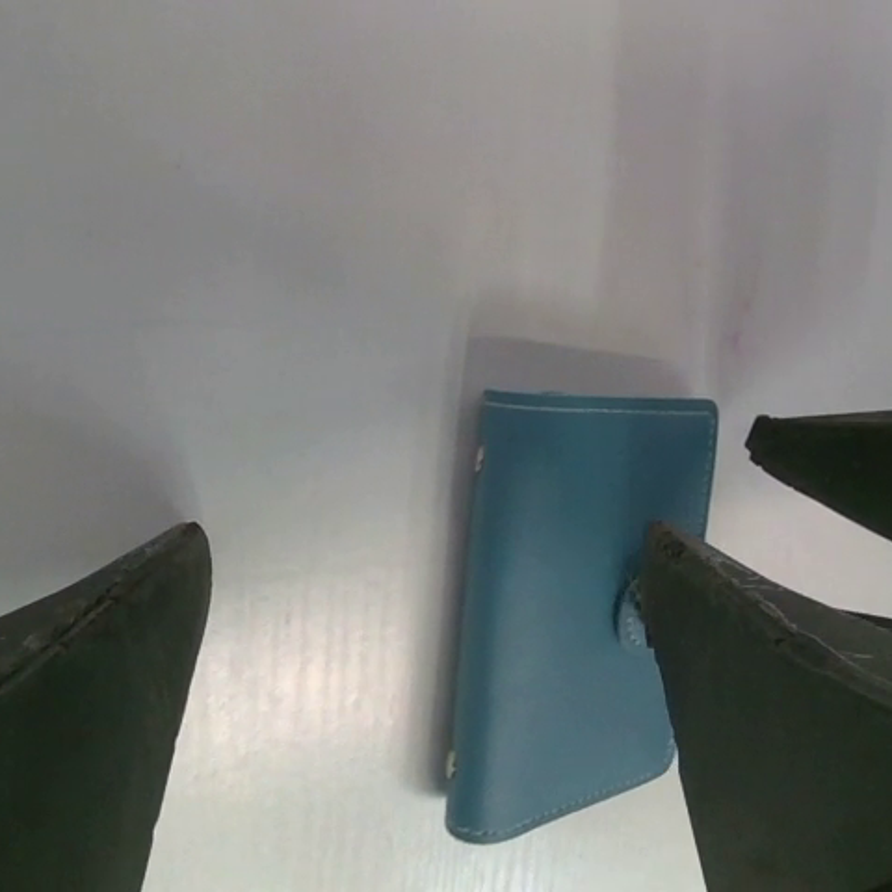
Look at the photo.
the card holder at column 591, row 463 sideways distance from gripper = Right: 1.5 inches.
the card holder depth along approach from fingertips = 1.3 inches.
